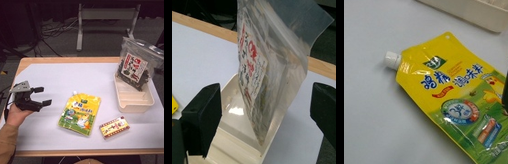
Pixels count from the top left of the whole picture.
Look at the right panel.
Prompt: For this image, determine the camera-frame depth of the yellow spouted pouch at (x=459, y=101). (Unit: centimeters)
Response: 24.3 cm

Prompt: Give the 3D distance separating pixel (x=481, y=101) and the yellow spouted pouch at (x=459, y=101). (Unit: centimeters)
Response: 2.5 cm

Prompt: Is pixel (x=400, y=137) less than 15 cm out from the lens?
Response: no

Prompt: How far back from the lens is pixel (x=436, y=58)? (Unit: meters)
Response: 0.296 m

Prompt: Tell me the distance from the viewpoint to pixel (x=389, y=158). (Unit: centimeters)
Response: 18.9 cm

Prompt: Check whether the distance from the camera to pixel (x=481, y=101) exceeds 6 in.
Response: yes

